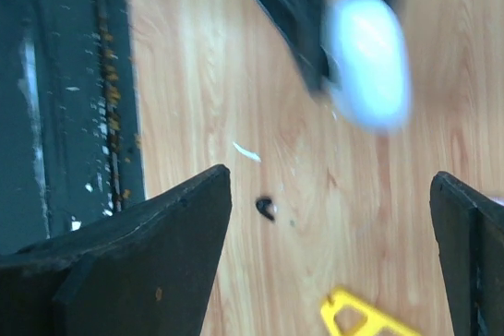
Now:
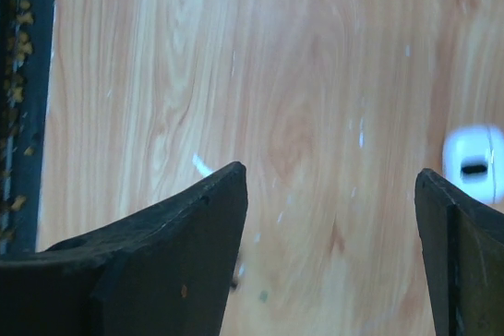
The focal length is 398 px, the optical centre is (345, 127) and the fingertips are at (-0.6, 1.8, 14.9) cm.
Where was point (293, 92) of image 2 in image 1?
[288, 93]
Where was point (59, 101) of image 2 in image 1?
[146, 123]
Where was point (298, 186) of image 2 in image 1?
[301, 150]
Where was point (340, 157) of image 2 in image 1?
[323, 128]
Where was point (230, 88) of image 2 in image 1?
[249, 97]
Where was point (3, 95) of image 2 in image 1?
[109, 127]
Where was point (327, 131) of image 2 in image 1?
[312, 113]
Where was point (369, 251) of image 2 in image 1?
[352, 183]
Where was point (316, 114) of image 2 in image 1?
[304, 104]
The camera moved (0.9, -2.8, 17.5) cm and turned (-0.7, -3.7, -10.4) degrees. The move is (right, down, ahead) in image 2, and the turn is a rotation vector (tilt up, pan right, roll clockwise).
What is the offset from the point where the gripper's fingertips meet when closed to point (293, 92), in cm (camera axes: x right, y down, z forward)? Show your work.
Match in image 1: (288, 93)
Lens distortion: small
Without the rotation = (288, 93) rotated by (0.7, 3.7, 10.4) degrees = (321, 81)
Shift in x = 321 − 293 = 28 px
Pixels from centre = 321 − 345 = -24 px
Depth = (focal length × move right − pixels from centre × move ahead) ÷ shift = (398 × 0.9 − (-24) × 17.5) ÷ 28 = (358.2 − (-420)) ÷ 28 = 778.2 ÷ 28 = 27.8 cm
Right of the camera = (x − centre x) × depth ÷ focal length = (293 − 345) × 27.8 ÷ 398 = -3.6 cm
Down from the camera = (y − centre y) × depth ÷ focal length = (92 − 127) × 27.8 ÷ 398 = -2.4 cm
Offset = (right, down, depth) − fingertips = (-3.6, -2.4, 27.8) − (-0.6, 1.8, 14.9) = (-3.0, -4.2, 12.9) cm
Between the fingers? no
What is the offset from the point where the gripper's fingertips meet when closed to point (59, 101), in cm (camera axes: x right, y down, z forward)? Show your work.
Match in image 1: (146, 123)
Lens distortion: small
Without the rotation = (146, 123) rotated by (0.7, 3.7, 10.4) degrees = (181, 86)
Shift in x = 181 − 59 = 122 px
Pixels from centre = 181 − 345 = -164 px
Depth = (focal length × move right − pixels from centre × move ahead) ÷ shift = (398 × 0.9 − (-164) × 17.5) ÷ 122 = (358.2 − (-2870)) ÷ 122 = 3228.2 ÷ 122 = 26.5 cm
Right of the camera ≈ -19.3 cm
Down from the camera ≈ -1.8 cm
Offset = (right, down, depth) − fingertips = (-19.3, -1.8, 26.5) − (-0.6, 1.8, 14.9) = (-18.7, -3.6, 11.6) cm
Between the fingers? no
